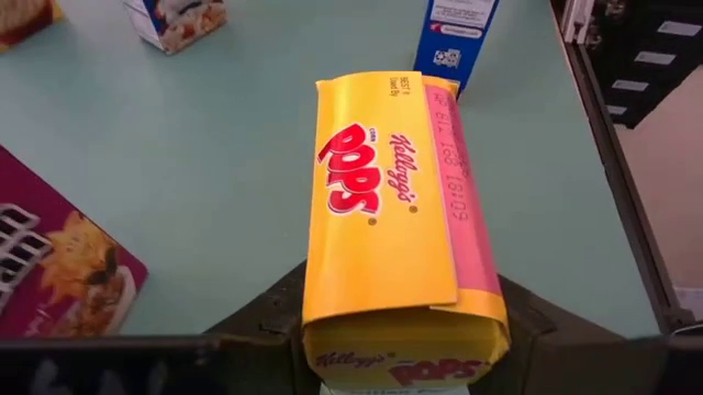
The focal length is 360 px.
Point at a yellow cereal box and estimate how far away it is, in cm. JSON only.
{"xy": [406, 323], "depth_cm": 6.5}
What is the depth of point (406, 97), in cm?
9.0
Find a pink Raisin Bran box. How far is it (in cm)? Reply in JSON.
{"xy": [71, 275], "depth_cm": 15.3}
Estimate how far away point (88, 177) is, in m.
0.244
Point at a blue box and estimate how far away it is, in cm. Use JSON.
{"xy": [457, 18], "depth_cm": 23.4}
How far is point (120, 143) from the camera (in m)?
0.261
